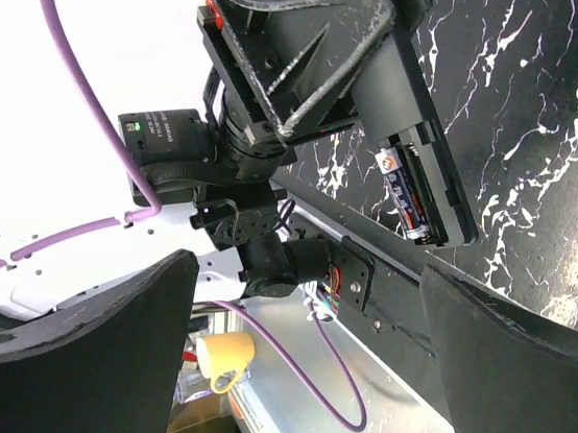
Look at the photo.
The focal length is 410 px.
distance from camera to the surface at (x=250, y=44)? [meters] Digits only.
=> 0.22
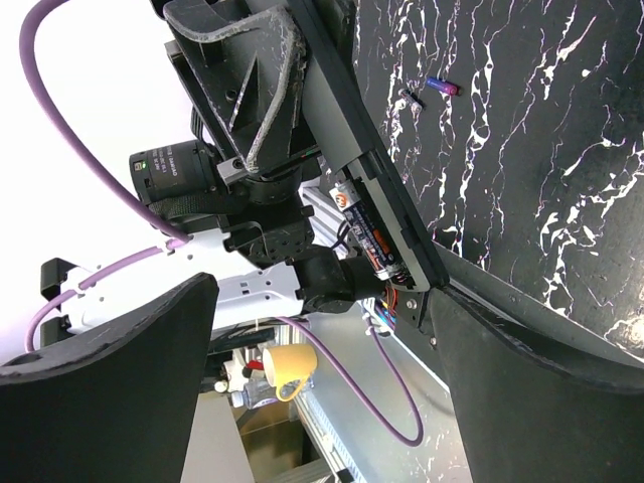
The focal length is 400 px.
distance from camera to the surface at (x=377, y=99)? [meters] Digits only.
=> 0.55
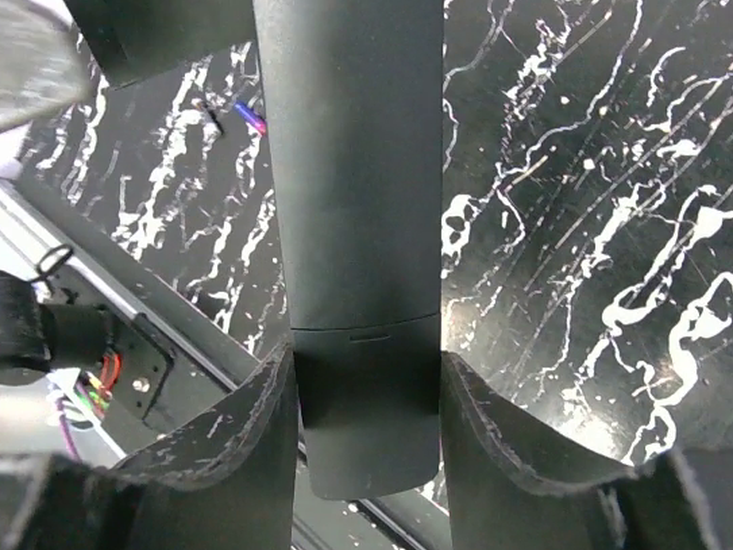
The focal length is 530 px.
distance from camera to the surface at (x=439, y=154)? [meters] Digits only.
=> 0.12
